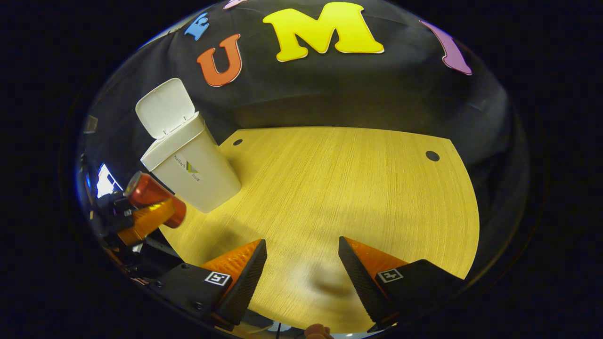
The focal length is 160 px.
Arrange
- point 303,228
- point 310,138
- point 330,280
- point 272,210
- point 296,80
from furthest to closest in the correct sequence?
point 310,138 > point 296,80 > point 272,210 > point 303,228 > point 330,280

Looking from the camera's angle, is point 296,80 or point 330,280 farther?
point 296,80

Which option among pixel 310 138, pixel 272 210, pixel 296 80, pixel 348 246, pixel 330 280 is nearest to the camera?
pixel 348 246

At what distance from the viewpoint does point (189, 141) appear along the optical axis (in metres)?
0.265

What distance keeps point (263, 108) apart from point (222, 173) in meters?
0.400

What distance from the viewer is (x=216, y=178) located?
370mm

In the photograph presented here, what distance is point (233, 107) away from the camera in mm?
630

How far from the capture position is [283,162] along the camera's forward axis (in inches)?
19.84

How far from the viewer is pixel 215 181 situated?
1.211 feet

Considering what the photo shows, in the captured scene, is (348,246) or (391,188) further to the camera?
(391,188)

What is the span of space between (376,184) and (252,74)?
2.094ft

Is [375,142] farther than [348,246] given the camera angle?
Yes

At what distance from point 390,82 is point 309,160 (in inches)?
16.00

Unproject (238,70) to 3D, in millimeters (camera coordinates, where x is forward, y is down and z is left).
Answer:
(450, -502, 271)

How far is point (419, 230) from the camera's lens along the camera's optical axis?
23.4 centimetres

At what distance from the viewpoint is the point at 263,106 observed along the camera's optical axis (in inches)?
23.25

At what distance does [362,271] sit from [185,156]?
0.397 meters

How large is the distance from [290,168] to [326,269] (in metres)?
0.339

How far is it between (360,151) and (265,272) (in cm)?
46.7

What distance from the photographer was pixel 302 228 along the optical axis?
32.1 cm

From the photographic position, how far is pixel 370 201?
325 mm

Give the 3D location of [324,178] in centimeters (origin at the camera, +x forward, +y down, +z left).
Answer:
(41.2, 1.2, -6.2)

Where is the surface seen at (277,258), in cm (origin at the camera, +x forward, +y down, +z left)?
(27.8, 20.8, 5.4)
